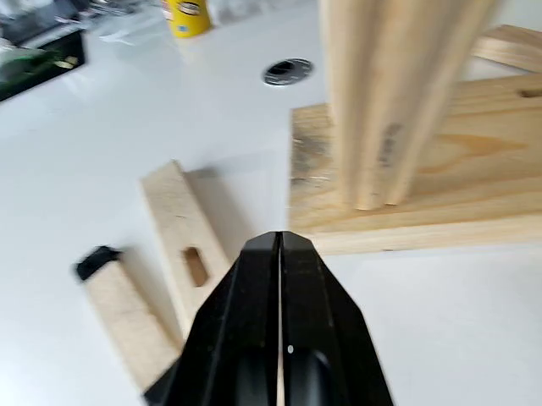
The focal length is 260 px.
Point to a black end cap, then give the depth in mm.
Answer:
(97,261), 188 mm

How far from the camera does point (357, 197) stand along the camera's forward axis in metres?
0.150

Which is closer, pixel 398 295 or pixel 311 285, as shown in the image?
pixel 311 285

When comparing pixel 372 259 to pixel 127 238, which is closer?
pixel 372 259

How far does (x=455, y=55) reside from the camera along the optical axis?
0.085m

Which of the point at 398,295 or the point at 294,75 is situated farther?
the point at 294,75

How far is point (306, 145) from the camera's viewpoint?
0.201 m

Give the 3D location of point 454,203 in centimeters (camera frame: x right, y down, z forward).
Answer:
(10.4, -1.1, 15.1)

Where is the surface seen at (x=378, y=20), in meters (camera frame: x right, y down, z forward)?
(0.031, -0.060, 0.077)

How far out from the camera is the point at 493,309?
5.40 inches

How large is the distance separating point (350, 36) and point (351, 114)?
28 mm

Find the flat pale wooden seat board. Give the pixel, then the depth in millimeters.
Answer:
[440,170], 166 millimeters

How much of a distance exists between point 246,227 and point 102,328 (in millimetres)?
115

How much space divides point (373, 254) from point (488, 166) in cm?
9.1

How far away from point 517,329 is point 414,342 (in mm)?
52

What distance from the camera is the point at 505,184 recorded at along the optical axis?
0.500ft

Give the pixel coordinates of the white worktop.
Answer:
[170,109]

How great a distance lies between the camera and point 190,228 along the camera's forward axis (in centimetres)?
17.9

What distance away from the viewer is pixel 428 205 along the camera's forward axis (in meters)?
0.153

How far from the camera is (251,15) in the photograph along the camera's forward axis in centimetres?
43.9
